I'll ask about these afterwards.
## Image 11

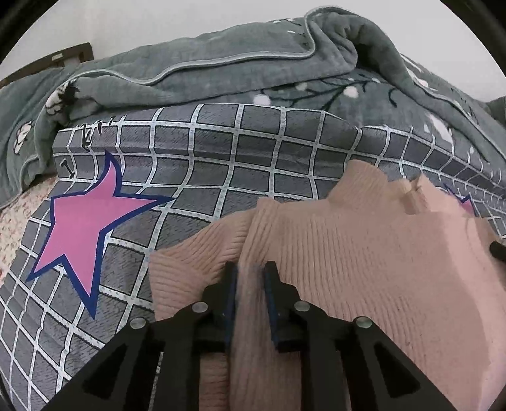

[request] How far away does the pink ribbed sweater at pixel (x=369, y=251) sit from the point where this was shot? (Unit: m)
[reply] Around 0.117 m.
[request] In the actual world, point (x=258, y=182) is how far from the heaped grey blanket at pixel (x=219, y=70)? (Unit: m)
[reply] Around 0.146 m.
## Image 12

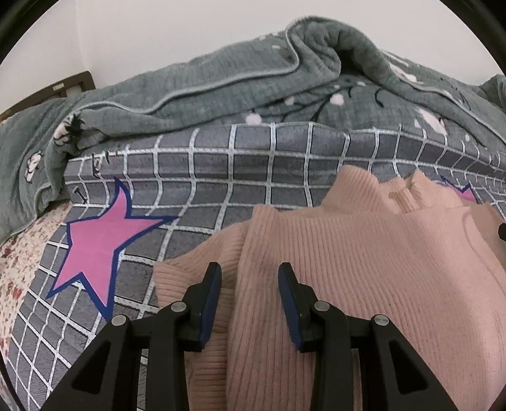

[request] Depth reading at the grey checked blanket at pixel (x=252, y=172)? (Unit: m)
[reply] Around 0.220 m.
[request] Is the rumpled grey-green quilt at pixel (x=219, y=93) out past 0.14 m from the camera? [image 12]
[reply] Yes.
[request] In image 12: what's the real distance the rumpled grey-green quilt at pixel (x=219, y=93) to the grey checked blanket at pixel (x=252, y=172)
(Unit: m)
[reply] Around 0.115 m.
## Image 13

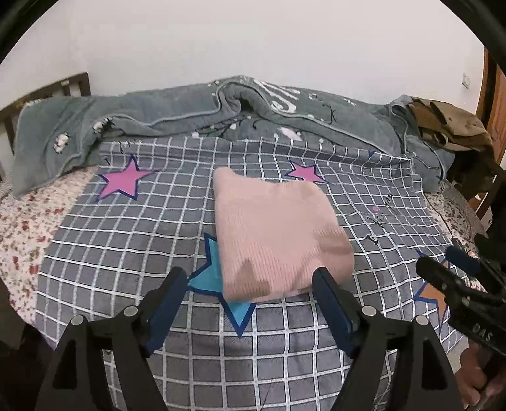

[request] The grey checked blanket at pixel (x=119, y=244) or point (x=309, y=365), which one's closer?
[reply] Point (x=309, y=365).
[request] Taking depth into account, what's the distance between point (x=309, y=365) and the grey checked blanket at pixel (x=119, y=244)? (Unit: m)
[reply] Around 0.355 m.
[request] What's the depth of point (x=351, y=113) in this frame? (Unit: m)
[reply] Around 0.629 m.
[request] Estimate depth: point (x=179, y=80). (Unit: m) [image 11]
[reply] Around 0.196 m.
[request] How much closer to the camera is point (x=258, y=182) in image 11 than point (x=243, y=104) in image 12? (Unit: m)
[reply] 0.039 m.
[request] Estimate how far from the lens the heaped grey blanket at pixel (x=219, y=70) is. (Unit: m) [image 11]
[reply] Around 0.199 m.
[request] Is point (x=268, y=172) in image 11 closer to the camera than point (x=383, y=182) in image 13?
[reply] Yes.
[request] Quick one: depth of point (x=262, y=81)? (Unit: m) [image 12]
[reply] Around 0.226 m.
